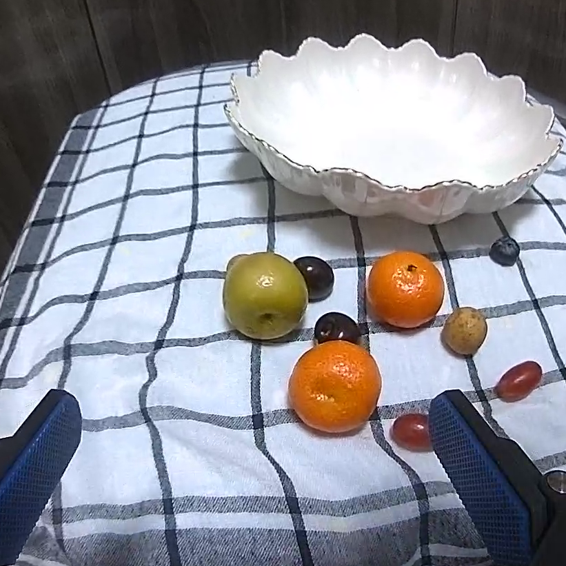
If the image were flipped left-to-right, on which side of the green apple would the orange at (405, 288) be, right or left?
left
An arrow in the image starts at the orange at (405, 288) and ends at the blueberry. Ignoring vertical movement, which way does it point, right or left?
right
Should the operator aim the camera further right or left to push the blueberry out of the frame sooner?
left
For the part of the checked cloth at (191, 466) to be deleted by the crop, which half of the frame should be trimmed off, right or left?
left
